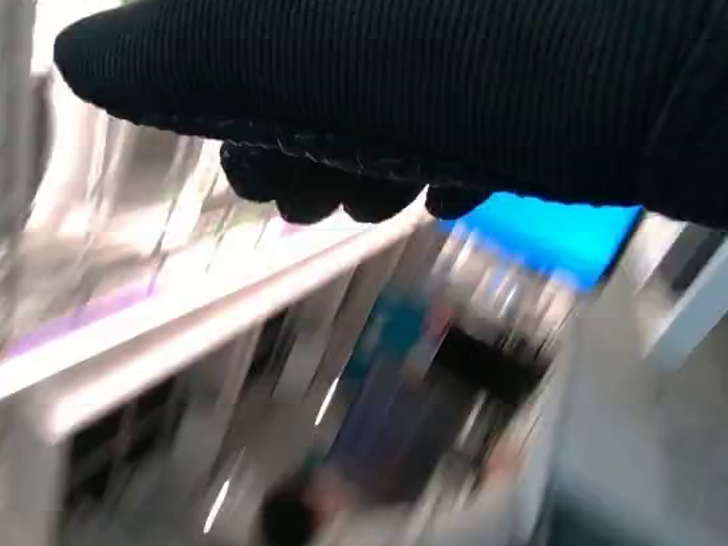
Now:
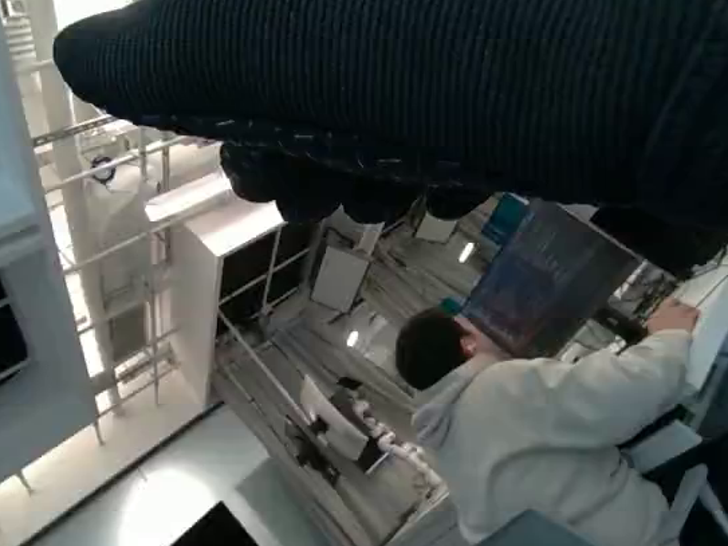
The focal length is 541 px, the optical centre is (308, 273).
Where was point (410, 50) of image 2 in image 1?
on the gripper
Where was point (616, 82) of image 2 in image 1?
on the gripper
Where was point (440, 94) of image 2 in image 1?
on the gripper
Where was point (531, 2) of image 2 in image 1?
on the gripper
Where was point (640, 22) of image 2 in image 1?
on the gripper
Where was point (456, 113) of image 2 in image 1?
on the gripper
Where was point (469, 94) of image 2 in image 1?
on the gripper
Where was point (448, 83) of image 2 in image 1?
on the gripper
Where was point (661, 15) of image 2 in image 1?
on the gripper
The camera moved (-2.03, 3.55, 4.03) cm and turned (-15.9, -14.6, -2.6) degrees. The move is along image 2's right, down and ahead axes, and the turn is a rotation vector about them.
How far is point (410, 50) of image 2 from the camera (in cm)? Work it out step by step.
Match in image 1: it moves with the camera, so can't triangulate
Depth by eye ≈ 6.0 cm
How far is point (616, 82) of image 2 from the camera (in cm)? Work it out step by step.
Match in image 1: it moves with the camera, so can't triangulate
Depth by eye ≈ 5.2 cm
